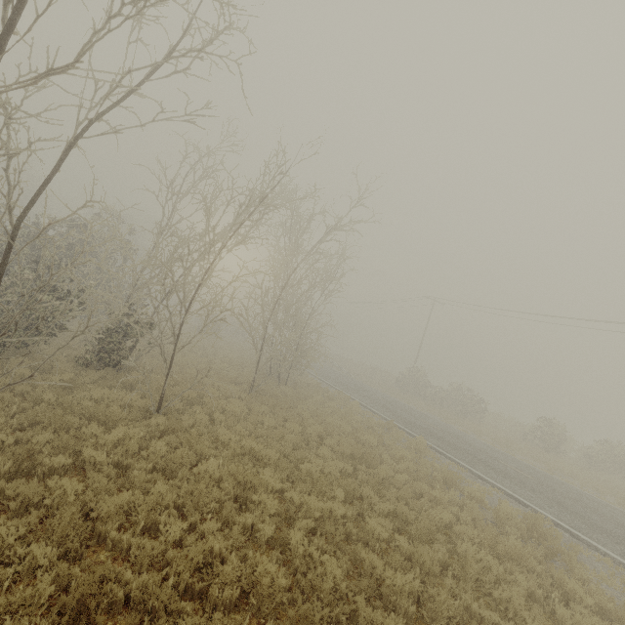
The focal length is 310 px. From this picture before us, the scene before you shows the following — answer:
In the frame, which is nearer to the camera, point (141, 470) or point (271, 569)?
point (271, 569)

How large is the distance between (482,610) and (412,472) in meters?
6.36

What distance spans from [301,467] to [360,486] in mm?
2175

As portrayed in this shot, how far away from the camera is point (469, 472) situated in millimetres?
14016

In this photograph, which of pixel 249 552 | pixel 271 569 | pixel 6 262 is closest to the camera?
pixel 271 569

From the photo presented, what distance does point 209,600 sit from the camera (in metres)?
4.41

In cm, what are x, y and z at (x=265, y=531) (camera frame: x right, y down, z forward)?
(-92, 428, 609)

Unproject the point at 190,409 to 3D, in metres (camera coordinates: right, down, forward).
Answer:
(-4.33, 3.46, 11.12)

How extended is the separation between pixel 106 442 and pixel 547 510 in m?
14.9

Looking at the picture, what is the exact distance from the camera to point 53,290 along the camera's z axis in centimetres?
1112

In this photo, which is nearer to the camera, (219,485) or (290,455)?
(219,485)

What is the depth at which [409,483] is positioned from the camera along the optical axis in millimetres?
10984

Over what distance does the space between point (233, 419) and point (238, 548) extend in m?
5.58

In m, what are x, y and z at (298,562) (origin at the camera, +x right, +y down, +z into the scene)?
(-0.25, 4.40, 5.49)

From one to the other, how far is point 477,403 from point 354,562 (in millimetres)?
28124

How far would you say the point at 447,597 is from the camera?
536 centimetres

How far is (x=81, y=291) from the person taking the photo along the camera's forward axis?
12898 mm

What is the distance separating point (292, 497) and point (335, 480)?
224 cm

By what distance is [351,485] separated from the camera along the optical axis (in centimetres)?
853

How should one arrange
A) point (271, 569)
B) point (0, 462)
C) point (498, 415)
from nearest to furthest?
1. point (271, 569)
2. point (0, 462)
3. point (498, 415)

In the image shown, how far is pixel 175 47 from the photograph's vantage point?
7.32 metres

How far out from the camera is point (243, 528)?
229 inches

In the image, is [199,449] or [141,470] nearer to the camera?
[141,470]
